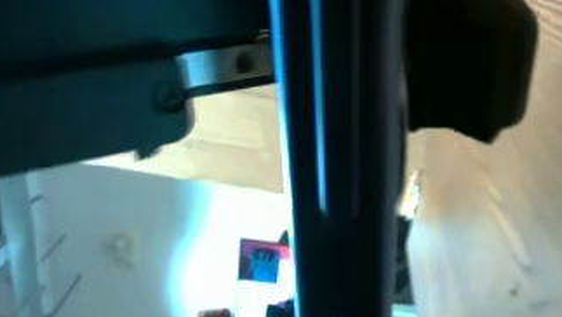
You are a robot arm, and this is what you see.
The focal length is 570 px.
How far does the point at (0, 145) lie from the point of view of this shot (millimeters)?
About 120 mm from the camera.
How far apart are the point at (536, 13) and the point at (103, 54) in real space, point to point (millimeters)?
Close to 355 mm.
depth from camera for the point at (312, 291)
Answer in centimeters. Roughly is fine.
The point at (312, 291) sits about 6 cm away.
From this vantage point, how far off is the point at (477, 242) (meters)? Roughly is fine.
The point at (477, 242) sits about 0.44 m away.
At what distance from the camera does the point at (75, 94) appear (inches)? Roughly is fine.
Roughly 5 in.
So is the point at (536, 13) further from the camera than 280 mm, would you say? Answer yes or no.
yes
